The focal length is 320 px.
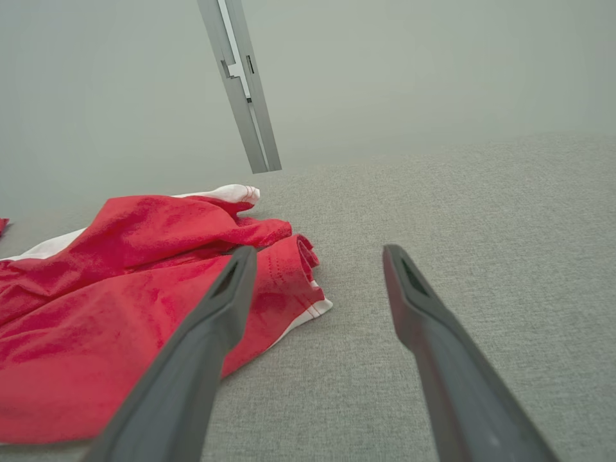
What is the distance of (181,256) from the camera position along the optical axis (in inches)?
10.88

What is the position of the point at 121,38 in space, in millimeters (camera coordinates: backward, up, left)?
(-646, 403, 390)

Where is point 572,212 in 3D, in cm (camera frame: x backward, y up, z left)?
(-26.9, 1.6, -22.9)

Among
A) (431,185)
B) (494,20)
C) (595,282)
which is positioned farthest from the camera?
(494,20)

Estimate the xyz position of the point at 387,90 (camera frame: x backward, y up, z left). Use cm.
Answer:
(-67.4, 30.0, -17.2)

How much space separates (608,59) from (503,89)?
0.208 metres

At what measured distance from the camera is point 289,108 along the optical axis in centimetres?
70.8

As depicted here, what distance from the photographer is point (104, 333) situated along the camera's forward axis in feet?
0.704

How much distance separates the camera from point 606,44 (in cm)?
59.6

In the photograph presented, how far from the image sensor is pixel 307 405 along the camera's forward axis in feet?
0.592

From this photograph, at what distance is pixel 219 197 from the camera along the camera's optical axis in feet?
0.987

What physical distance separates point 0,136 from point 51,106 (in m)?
0.195

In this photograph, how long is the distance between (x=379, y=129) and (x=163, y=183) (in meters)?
0.566

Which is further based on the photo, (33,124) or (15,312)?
(33,124)

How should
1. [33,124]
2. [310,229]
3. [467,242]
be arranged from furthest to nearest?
1. [33,124]
2. [310,229]
3. [467,242]

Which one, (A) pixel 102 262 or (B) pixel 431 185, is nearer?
(A) pixel 102 262

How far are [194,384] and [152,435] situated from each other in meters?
0.012

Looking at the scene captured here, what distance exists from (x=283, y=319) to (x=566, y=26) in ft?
2.574

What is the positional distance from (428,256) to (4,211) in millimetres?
1194

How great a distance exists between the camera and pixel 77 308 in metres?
0.235

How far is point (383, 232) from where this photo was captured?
11.26 inches

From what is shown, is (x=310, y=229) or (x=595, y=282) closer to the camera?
(x=595, y=282)

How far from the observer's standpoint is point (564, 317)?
0.192 meters
